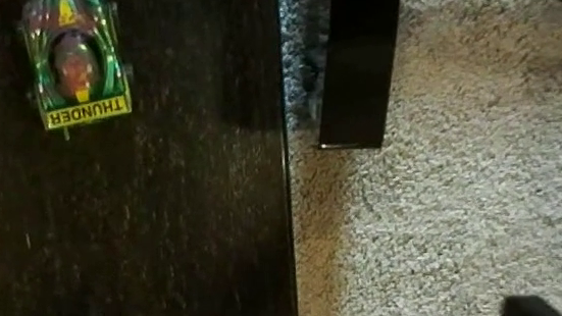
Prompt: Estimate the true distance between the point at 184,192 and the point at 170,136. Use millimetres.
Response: Straight line: 38 millimetres.

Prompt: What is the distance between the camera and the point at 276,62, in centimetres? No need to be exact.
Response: It's roughly 49 centimetres from the lens.

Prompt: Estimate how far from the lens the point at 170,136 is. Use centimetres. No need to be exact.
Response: 48 centimetres, roughly.

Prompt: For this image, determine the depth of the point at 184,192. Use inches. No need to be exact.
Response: Its depth is about 19 inches.

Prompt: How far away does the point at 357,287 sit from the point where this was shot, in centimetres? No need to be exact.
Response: It's about 97 centimetres away.

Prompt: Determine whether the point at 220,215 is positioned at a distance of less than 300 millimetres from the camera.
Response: No.

